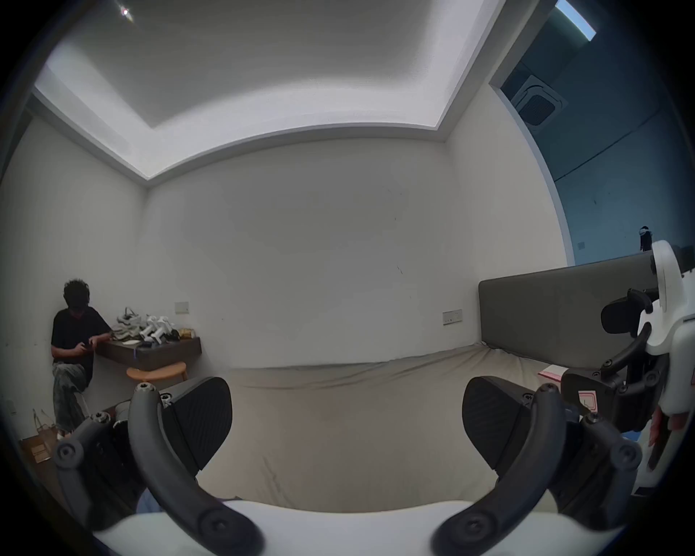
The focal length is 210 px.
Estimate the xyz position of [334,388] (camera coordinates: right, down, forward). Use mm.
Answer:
(-72, 595, 1014)

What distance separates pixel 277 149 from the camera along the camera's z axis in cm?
154.2

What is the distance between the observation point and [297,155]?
1.537m

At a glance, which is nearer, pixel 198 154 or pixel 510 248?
pixel 510 248

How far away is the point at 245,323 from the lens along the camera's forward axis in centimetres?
139.1

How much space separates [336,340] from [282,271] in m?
0.626

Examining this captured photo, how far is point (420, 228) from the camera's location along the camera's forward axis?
1.499 m

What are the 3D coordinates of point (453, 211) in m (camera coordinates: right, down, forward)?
(0.883, -0.568, 1.523)

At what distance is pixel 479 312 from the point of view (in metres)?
1.446

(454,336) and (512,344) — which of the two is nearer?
(512,344)

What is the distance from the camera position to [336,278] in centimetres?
144.3

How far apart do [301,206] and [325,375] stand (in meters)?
1.216

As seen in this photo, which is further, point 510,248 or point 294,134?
point 294,134

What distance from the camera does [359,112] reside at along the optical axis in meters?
1.439

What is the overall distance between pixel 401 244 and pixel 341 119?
121.6 cm

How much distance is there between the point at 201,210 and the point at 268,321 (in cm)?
117.2

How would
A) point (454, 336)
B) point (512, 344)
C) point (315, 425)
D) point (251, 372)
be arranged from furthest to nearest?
point (454, 336) → point (251, 372) → point (512, 344) → point (315, 425)

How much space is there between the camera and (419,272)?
4.812ft

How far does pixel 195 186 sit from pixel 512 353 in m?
2.925

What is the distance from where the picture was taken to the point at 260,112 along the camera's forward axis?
135.3cm

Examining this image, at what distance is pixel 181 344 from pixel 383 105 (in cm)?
250.7

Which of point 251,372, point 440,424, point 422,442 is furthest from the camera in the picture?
point 251,372

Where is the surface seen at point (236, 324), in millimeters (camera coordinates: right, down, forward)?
(-842, 342, 1389)
